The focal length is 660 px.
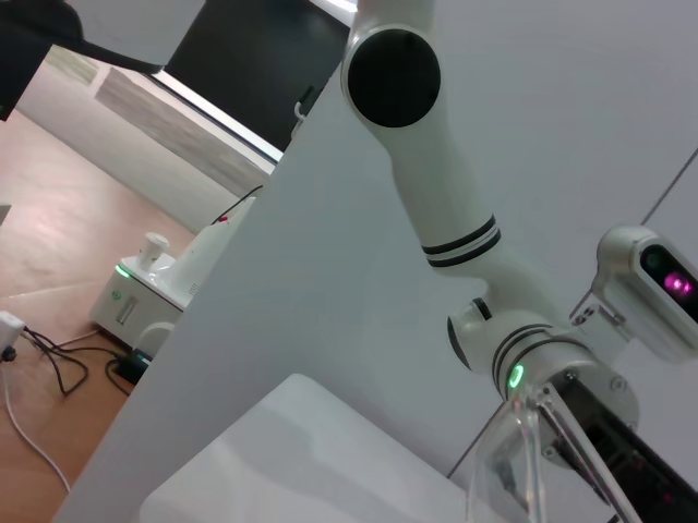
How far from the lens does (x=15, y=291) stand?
6.475 feet

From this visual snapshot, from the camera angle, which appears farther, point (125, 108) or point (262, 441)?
point (125, 108)

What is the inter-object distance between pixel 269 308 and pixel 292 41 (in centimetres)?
417.2

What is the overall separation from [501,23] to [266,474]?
0.52 m

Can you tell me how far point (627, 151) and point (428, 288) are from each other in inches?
10.11

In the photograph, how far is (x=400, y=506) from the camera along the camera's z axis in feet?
2.07

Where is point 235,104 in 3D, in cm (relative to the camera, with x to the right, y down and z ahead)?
(-87.2, -115.2, 476.0)

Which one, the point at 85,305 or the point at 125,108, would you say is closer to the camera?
the point at 85,305

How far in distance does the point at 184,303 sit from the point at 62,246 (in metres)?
0.78

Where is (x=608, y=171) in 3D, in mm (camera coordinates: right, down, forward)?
(267, -99, 708)

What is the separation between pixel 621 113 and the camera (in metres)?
0.70

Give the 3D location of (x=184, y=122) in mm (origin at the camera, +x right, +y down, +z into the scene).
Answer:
(-1162, -961, 4496)

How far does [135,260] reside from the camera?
2.04 metres

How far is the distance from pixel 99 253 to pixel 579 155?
227.9 centimetres

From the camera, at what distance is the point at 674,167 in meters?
0.69

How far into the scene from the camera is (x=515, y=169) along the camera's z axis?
0.72 metres

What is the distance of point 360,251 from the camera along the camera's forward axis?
0.77 m

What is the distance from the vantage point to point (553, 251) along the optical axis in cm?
72.5

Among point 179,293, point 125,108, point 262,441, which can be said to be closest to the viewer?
point 262,441

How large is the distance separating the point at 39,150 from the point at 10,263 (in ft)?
4.52

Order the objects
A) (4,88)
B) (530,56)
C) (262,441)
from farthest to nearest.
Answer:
(4,88) > (530,56) > (262,441)

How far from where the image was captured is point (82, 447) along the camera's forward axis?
1534 millimetres

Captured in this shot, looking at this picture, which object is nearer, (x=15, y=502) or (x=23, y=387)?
(x=15, y=502)
